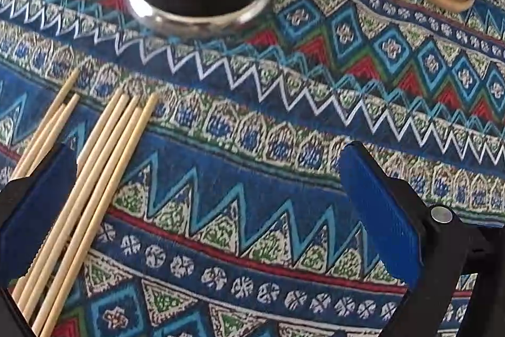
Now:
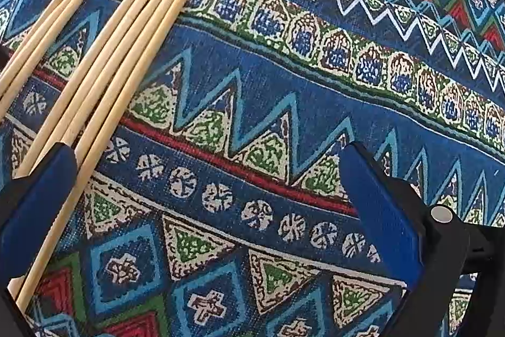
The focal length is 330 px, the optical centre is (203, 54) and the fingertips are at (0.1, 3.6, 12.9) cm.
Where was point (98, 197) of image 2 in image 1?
[94, 267]
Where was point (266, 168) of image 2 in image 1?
[219, 244]
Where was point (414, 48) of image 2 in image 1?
[356, 130]
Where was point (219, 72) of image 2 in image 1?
[180, 171]
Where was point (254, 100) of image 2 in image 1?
[208, 191]
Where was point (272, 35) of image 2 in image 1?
[223, 136]
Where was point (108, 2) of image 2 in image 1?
[91, 115]
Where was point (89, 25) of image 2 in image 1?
[78, 135]
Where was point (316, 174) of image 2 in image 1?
[261, 247]
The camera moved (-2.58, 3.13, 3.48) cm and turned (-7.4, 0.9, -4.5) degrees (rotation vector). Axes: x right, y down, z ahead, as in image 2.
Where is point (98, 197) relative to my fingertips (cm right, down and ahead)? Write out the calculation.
In image 1: (94, 267)
Lens distortion: too large to triangulate
Depth by eye ≈ 11.4 cm
Right of the camera ≈ -4.1 cm
Down from the camera ≈ 5.5 cm
From the fingertips = (right, down, depth) - fingertips = (-4.1, 5.5, 11.4) - (0.1, 3.6, 12.9) = (-4.2, 1.9, -1.5) cm
Is that point where the fingertips would close? maybe
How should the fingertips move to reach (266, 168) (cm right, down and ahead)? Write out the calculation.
In image 1: (219, 244)
Lens distortion: significant, but it mostly cancels in the depth
Corrected for the turn = (219, 244) rotated by (7.4, -0.9, 4.5) degrees = (201, 191)
Disparity in x = 201 - 266 = -65 px
Pixels from centre = 201 - 203 = -2 px
Depth = (focal length × move right - pixels from centre × move ahead) / disparity = (330 × (-2.58) - (-2) × 3.48) / (-65) = (-851.4 - (-6.96)) / (-65) = -844.44 / (-65) = 13.0 cm
Right of the camera ≈ 2.6 cm
Down from the camera ≈ 4.8 cm
From the fingertips = (right, down, depth) - fingertips = (2.6, 4.8, 13.0) - (0.1, 3.6, 12.9) = (2.5, 1.2, 0.1) cm
Is that point where the fingertips would close? maybe
